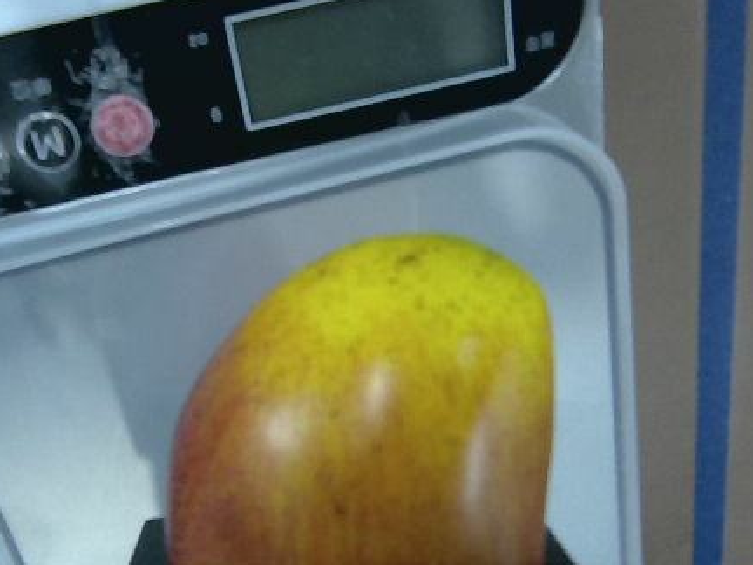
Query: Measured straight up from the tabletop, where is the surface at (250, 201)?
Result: Its height is 29 millimetres.
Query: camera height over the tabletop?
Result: The camera is at 181 millimetres.
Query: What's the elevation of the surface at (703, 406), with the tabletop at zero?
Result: Its height is 0 millimetres.
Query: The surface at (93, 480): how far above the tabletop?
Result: It's 32 millimetres up.
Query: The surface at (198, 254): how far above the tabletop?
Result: It's 30 millimetres up.
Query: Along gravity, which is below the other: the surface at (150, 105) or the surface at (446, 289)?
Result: The surface at (150, 105) is lower.
